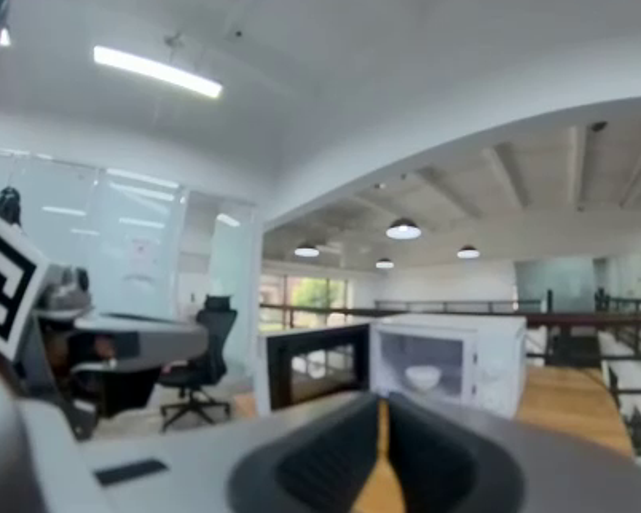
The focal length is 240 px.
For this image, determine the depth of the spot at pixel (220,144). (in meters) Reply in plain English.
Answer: The spot at pixel (220,144) sits 3.20 m from the camera.
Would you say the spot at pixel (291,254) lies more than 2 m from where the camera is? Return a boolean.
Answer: True
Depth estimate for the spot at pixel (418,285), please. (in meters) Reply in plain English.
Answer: The estimated depth of the spot at pixel (418,285) from the camera is 5.69 m.
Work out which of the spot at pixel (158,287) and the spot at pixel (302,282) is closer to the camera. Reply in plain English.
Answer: Looking at the spot at pixel (158,287) and the spot at pixel (302,282), what sits nearer the lens is the spot at pixel (158,287).
